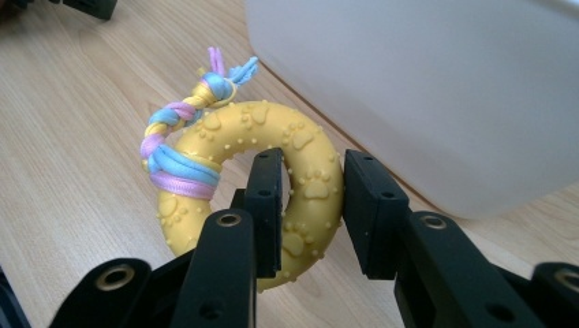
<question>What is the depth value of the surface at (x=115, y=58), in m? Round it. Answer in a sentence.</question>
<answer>The surface at (x=115, y=58) lies at roughly 0.27 m from the camera.</answer>
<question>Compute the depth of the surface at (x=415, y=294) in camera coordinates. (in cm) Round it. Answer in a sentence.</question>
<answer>The surface at (x=415, y=294) sits 7 cm from the camera.</answer>
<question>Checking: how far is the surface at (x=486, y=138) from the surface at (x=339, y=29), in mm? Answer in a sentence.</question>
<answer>The estimated distance from the surface at (x=339, y=29) to the surface at (x=486, y=138) is 92 mm.</answer>
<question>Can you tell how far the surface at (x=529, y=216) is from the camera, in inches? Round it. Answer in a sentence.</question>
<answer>From the lens, the surface at (x=529, y=216) is about 8 in away.</answer>
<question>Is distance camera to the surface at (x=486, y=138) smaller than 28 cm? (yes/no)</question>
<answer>yes</answer>
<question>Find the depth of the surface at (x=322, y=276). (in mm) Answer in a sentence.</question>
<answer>From where the picture was taken, the surface at (x=322, y=276) is about 190 mm away.</answer>
